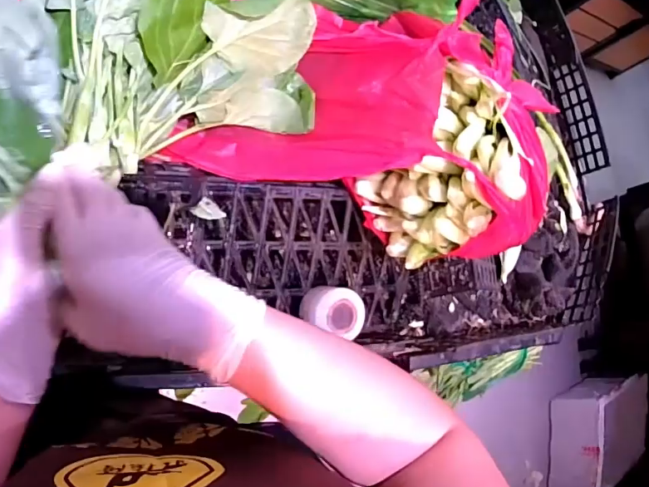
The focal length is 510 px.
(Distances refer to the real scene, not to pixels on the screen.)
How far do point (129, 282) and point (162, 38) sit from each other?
0.277 meters

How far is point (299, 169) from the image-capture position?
522 mm

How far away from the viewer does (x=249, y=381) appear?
274mm

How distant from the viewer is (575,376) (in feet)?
7.095

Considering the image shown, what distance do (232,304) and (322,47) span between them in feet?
1.185

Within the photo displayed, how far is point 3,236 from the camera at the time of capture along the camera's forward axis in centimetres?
27.5

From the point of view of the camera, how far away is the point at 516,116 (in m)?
0.523

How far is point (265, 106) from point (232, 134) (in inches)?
1.94

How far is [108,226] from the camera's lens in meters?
0.288

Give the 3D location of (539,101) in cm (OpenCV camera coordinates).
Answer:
(26.0, -15.6, 54.2)

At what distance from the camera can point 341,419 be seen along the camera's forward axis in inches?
11.37

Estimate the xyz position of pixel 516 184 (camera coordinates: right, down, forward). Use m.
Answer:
(0.197, -0.057, 0.487)

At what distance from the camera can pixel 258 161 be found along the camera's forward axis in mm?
532

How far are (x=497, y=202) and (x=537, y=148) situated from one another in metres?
0.117

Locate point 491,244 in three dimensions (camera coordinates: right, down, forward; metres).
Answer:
(0.199, 0.000, 0.580)

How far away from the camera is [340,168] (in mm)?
517
